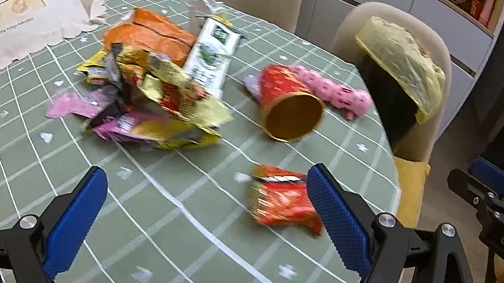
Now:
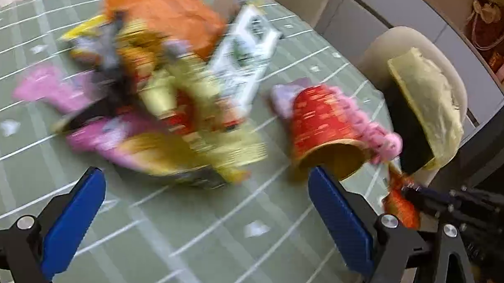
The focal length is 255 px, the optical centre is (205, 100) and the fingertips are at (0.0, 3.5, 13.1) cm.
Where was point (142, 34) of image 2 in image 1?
[132, 54]
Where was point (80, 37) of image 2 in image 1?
[89, 68]
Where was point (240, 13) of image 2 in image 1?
[204, 26]
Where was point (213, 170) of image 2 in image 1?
[196, 130]
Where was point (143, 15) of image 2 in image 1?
[131, 44]
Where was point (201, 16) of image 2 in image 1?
[175, 36]
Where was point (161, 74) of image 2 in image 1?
[149, 78]
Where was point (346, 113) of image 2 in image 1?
[312, 82]
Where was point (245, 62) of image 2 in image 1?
[213, 61]
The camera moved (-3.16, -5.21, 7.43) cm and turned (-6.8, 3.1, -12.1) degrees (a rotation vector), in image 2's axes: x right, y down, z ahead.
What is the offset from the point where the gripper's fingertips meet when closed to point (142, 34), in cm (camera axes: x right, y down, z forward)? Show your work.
Match in image 1: (132, 54)
Lens distortion: small
Without the rotation = (132, 54) rotated by (6.8, -3.1, 12.1) degrees = (129, 4)
Shift in y = 4 - 34 = -30 px
Pixels from centre = 4 - 100 = -96 px
Depth = (focal length · move down - pixels from centre · move ahead) / shift = (255 · (-5.21) - (-96) · 7.43) / (-30) = (-1328.55 - (-713.28)) / (-30) = -615.27 / (-30) = 20.5 cm
Right of the camera ≈ -5.3 cm
Down from the camera ≈ -5.6 cm
Offset = (right, down, depth) - fingertips = (-5.3, -5.6, 20.5) - (0.0, 3.5, 13.1) = (-5.3, -9.1, 7.4) cm
Between the fingers? no
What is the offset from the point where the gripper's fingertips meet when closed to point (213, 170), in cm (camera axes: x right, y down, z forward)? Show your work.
Match in image 1: (196, 130)
Lens distortion: small
Without the rotation = (196, 130) rotated by (6.8, -3.1, 12.1) degrees = (179, 96)
Shift in y = 96 - 170 = -74 px
Pixels from centre = 96 - 100 = -4 px
Depth = (focal length · move down - pixels from centre · move ahead) / shift = (255 · (-5.21) - (-4) · 7.43) / (-74) = (-1328.55 - (-29.72)) / (-74) = -1298.83 / (-74) = 17.6 cm
Right of the camera ≈ 0.6 cm
Down from the camera ≈ 5.0 cm
Offset = (right, down, depth) - fingertips = (0.6, 5.0, 17.6) - (0.0, 3.5, 13.1) = (0.6, 1.5, 4.5) cm
Between the fingers? no
